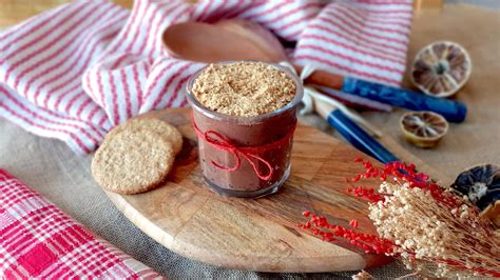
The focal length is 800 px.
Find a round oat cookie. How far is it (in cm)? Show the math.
Position in the image: (132, 162)
Edges: (92, 172), (173, 152)
Apparent size = sqrt((173 - 92)**2 + (172 - 152)**2) = 83 px
Real size ~ 5.9 cm
Distance = focal length * real size / apparent size = 800 * 5.9 / 83 = 56.9 cm
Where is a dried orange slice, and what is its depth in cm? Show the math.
Position in the image: (441, 68)
Edges: (411, 81), (469, 57)
Apparent size = sqrt((469 - 411)**2 + (81 - 57)**2) = 63 px
Real size ~ 5.4 cm
Distance = focal length * real size / apparent size = 800 * 5.4 / 63 = 68.6 cm
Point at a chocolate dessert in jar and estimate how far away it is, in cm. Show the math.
Position in the image: (245, 125)
Edges: (243, 61), (247, 197)
Apparent size = sqrt((247 - 243)**2 + (197 - 61)**2) = 136 px
Real size ~ 8.9 cm
Distance = focal length * real size / apparent size = 800 * 8.9 / 136 = 52.4 cm
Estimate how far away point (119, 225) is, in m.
0.569
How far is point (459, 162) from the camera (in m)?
0.621
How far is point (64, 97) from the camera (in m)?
0.659
